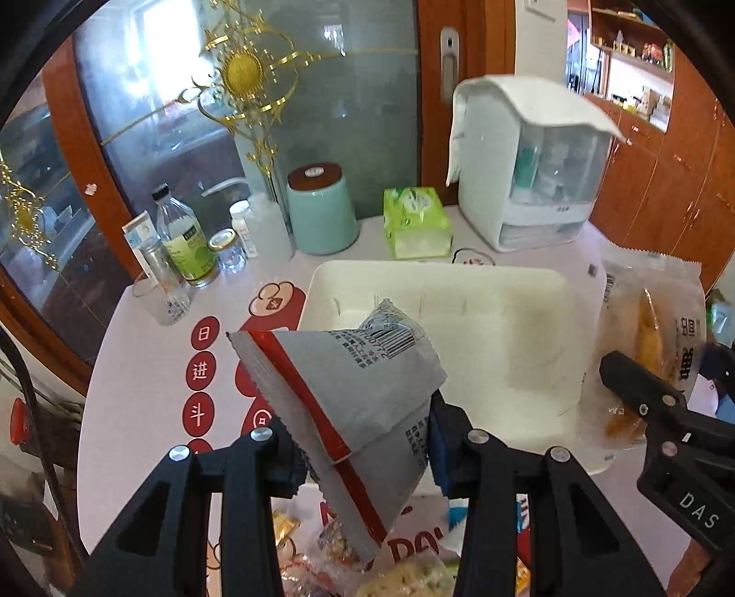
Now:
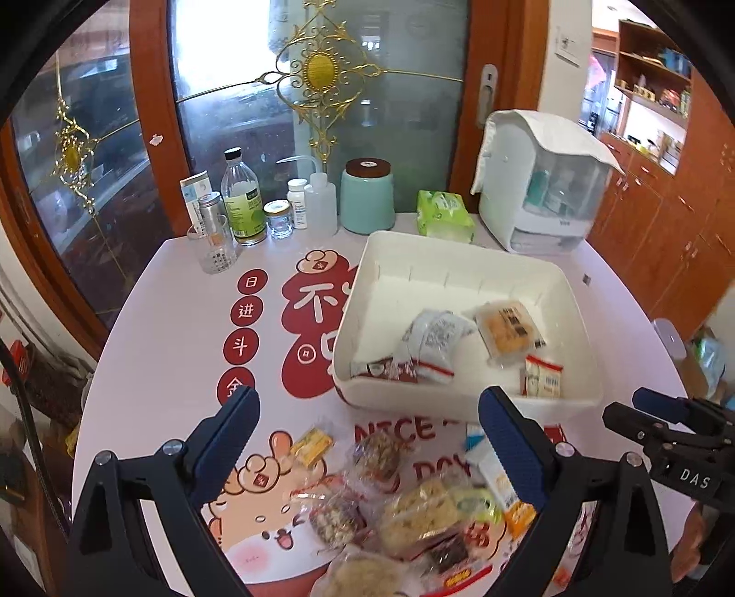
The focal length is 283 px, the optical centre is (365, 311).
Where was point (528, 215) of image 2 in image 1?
[518, 207]
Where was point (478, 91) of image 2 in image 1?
[439, 60]
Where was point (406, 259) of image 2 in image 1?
[367, 289]
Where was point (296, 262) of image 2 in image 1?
[248, 303]
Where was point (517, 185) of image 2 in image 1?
[501, 170]
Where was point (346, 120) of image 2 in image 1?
[286, 122]
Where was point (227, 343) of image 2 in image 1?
[185, 412]
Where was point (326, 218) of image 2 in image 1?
[277, 244]
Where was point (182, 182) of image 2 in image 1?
[124, 228]
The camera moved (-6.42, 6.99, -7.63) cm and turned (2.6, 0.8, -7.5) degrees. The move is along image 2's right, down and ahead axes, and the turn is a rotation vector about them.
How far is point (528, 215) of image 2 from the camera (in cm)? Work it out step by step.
In image 1: (518, 207)
Lens distortion: too large to triangulate
Depth by eye ~ 44.4 cm
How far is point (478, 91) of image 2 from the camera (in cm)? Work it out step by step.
In image 1: (439, 60)
Lens distortion: too large to triangulate
Depth by eye ~ 43.2 cm
